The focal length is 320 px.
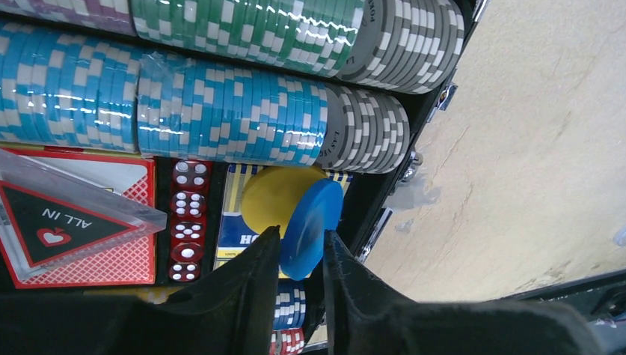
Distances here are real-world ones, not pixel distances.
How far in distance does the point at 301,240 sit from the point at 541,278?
1.357ft

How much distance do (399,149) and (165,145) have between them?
0.096m

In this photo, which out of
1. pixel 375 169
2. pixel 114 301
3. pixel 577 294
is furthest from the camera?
pixel 577 294

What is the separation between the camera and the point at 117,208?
142mm

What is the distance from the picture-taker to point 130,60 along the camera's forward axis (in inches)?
4.18

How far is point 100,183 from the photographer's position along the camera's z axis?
0.141m

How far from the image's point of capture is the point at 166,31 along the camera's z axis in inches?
3.78

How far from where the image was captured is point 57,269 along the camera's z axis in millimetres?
165

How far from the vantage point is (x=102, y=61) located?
10.2 cm

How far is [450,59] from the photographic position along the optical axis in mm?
120

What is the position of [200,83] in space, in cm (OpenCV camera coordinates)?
(-3.9, -3.3, 11.3)

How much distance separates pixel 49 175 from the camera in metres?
0.128

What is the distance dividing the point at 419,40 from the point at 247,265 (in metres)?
0.096

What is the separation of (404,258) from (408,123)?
0.177 metres

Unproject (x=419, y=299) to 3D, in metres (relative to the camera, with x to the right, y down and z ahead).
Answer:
(0.119, 0.136, 0.353)

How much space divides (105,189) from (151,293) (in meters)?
0.084

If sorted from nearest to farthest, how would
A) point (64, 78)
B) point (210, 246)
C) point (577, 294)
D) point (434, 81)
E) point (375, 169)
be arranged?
point (64, 78)
point (434, 81)
point (375, 169)
point (210, 246)
point (577, 294)

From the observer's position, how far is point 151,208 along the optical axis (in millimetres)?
153

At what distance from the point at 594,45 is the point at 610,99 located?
0.057 m

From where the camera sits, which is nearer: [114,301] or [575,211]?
[114,301]

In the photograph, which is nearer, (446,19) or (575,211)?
(446,19)

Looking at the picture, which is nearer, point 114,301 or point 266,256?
point 114,301

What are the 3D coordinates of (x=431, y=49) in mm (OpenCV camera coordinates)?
(43, -47, 116)
